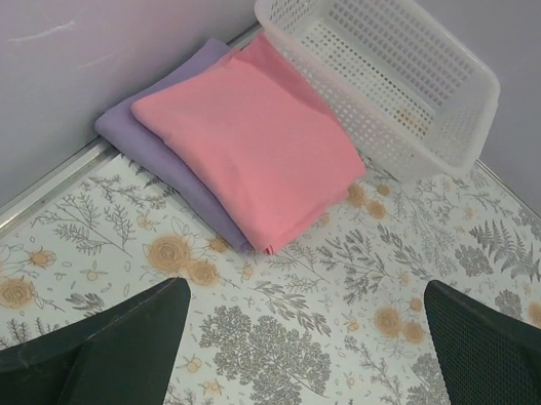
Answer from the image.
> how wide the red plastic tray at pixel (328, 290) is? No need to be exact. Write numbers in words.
Not visible.
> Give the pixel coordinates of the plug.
Can't see any plug.
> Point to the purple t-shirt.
(149, 135)
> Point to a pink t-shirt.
(256, 145)
